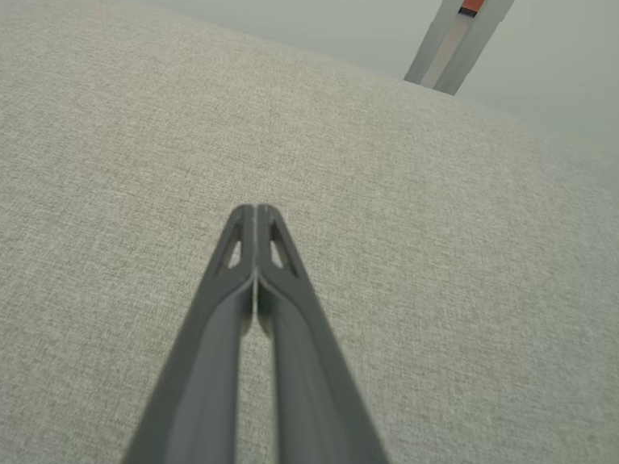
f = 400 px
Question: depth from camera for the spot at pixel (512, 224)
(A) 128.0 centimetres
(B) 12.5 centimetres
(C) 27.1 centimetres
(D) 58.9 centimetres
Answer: (C)

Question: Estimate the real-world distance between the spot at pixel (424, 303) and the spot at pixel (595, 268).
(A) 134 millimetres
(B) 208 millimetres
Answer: (A)

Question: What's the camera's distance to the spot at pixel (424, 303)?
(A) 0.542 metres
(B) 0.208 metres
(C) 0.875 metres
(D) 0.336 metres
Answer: (B)

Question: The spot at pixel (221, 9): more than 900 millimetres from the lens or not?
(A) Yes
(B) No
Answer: (B)

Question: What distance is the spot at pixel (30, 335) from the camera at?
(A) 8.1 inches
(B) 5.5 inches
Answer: (B)

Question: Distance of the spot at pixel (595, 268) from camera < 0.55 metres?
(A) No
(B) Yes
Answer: (B)

